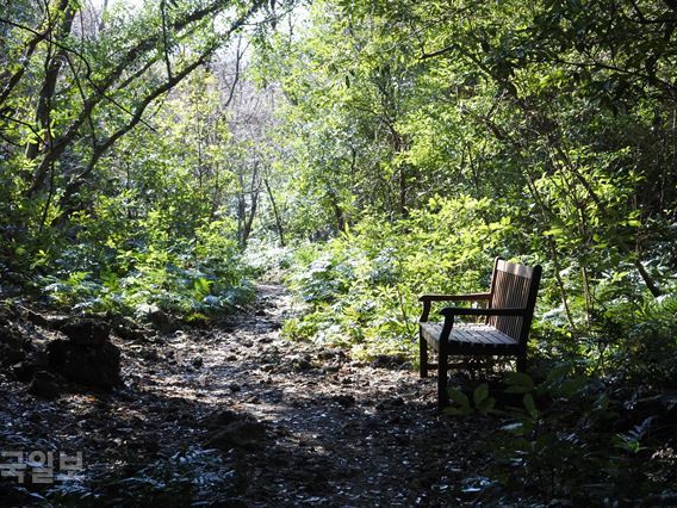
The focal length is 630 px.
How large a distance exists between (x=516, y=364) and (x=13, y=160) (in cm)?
801

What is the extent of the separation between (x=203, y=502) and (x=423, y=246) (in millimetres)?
6704

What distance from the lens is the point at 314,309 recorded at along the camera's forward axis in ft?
34.9

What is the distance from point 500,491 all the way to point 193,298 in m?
8.10

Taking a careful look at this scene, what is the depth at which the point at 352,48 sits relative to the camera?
8718 mm

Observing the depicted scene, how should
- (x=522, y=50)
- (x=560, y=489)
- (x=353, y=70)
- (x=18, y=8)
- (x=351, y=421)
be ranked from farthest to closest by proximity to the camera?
(x=18, y=8), (x=353, y=70), (x=351, y=421), (x=522, y=50), (x=560, y=489)

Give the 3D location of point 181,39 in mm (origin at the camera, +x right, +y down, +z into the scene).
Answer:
(-2729, -3724, 10920)

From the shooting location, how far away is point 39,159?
11191mm

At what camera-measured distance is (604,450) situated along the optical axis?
9.69 feet

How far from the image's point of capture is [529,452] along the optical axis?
8.05ft

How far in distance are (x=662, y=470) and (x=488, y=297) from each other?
11.9 ft

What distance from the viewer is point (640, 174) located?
321 inches

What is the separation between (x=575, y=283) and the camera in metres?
7.02

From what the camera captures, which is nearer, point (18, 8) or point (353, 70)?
point (353, 70)

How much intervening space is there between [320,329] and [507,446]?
20.4 ft

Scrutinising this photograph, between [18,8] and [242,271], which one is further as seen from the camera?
[242,271]

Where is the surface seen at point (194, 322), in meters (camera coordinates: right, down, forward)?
(-2.18, 1.04, 9.53)

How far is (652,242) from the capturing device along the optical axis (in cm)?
894

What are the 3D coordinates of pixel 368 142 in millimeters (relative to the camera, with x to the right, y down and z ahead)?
(787, -2898, 16431)

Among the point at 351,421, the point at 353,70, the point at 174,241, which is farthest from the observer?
the point at 174,241

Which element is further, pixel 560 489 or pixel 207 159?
pixel 207 159

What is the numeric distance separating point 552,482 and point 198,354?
19.3ft

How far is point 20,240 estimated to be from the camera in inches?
367
